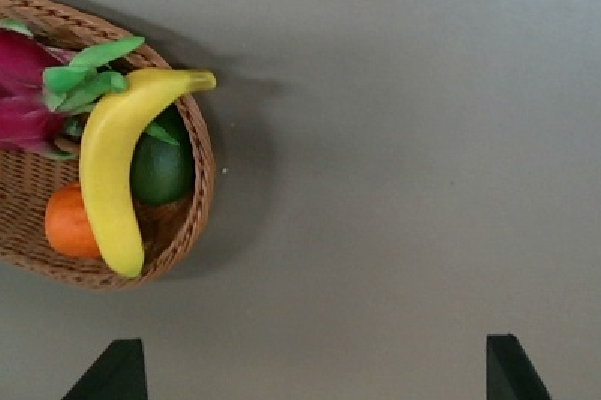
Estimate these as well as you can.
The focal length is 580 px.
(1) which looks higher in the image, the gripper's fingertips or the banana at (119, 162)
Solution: The banana at (119, 162)
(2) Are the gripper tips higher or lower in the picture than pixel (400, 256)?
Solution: Lower
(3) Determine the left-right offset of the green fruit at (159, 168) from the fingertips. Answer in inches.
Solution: Left 5.8 inches
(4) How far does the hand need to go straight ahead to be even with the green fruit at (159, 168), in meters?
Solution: 0.315 meters
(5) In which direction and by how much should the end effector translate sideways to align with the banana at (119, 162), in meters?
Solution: Left 0.168 meters
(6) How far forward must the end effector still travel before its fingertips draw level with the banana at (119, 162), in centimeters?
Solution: 28.6 centimeters
